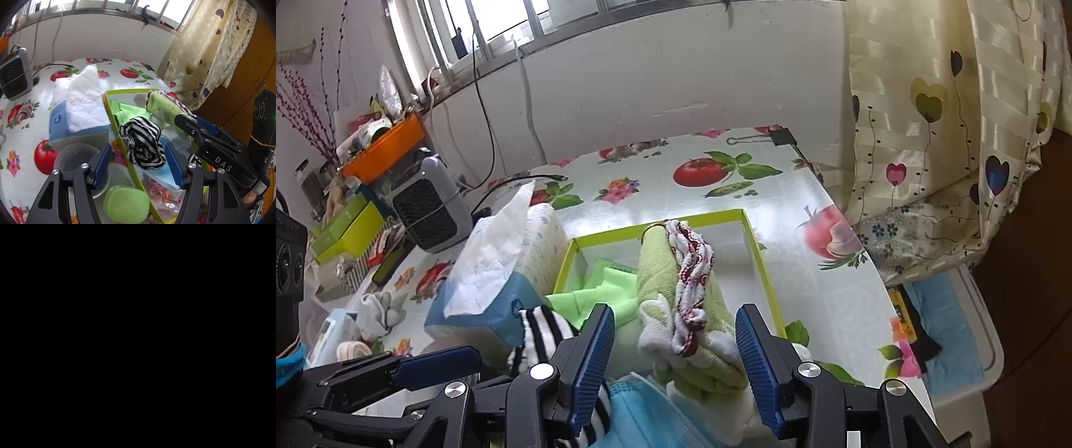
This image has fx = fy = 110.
1. Farther one, the blue tissue pack located at [77, 110] or the surface at [155, 125]?
[A] the surface at [155, 125]
[B] the blue tissue pack located at [77, 110]
[A]
2. So which is further, the surface at [114, 192] or the light blue face mask located at [161, 175]?
[A] the surface at [114, 192]
[B] the light blue face mask located at [161, 175]
[B]
3. Estimate depth: the surface at [128, 41].
[A] 0.205 m
[B] 0.919 m
[C] 0.097 m
[D] 0.434 m
[D]
4. What's the distance to the surface at [132, 107] from the camera position?
[A] 0.236 m
[B] 0.144 m
[A]
5. depth from camera for the surface at [118, 145]
[A] 0.129 m
[B] 0.190 m
[B]
6. How far is the surface at [47, 119] from me, looking through this camera?
[A] 0.076 m
[B] 0.353 m
[C] 0.164 m
[D] 0.035 m
[C]
